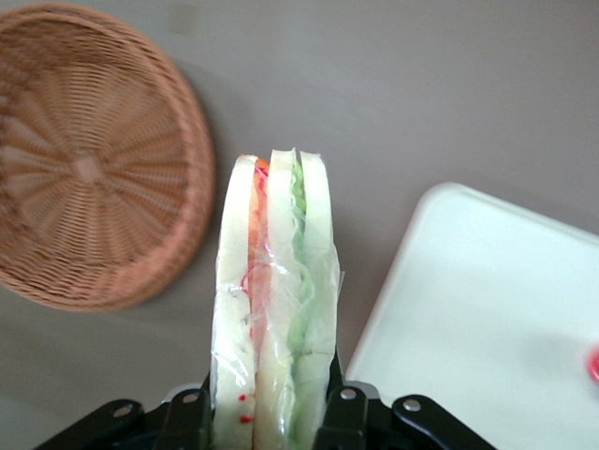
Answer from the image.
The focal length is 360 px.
Prompt: Report the depth value at the sandwich at (x=270, y=308). I need it in centimetres. Number only.
Response: 13.3

Prompt: Report the depth value at the surface at (x=500, y=291). I need it in centimetres. Number only.
Response: 38.1

Prompt: What is the Euclidean distance between the sandwich at (x=270, y=308) and the surface at (x=496, y=297)? I need it in centimetres. Number only.
Response: 33.3

Prompt: depth of the surface at (x=173, y=217)
I need it in centimetres. Number only.
Response: 38.7

Prompt: camera to the surface at (x=496, y=297) distance pls
I need it in centimetres. Number only.
Response: 38.2

Prompt: If I'm looking through this camera, how far away is the surface at (x=398, y=311)? I need it in centimetres. Number only.
Response: 39.4

